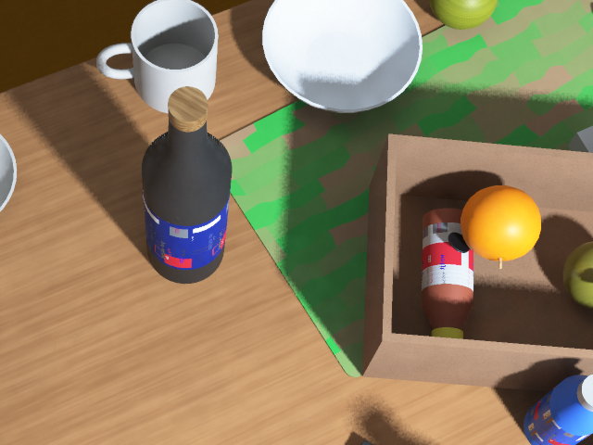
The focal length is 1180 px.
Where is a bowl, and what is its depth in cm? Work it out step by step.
Position in the image: (343, 51)
Opposite edges: (265, 56), (421, 56)
Span in the image = 421 - 265 = 156 px
Physical span ≈ 16.1 cm
Distance from the camera = focal length × physical span / span in the image = 1180 × 16.1 / 156 = 121.8 cm
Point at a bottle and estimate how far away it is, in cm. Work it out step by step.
Position in the image: (186, 193)
Opposite edges: (143, 184), (230, 184)
Span in the image = 230 - 143 = 87 px
Physical span ≈ 7.2 cm
Distance from the camera = focal length × physical span / span in the image = 1180 × 7.2 / 87 = 97.7 cm
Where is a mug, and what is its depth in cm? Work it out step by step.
Position in the image: (169, 47)
Opposite edges: (134, 21), (210, 96)
Span in the image = √((210 - 134)² + (96 - 21)²) = 107 px
Physical span ≈ 11.3 cm
Distance from the camera = focal length × physical span / span in the image = 1180 × 11.3 / 107 = 124.6 cm
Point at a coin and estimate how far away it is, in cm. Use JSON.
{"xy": [458, 242], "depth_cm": 112.2}
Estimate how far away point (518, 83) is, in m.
1.26
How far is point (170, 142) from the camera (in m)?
0.93
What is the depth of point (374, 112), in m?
1.24
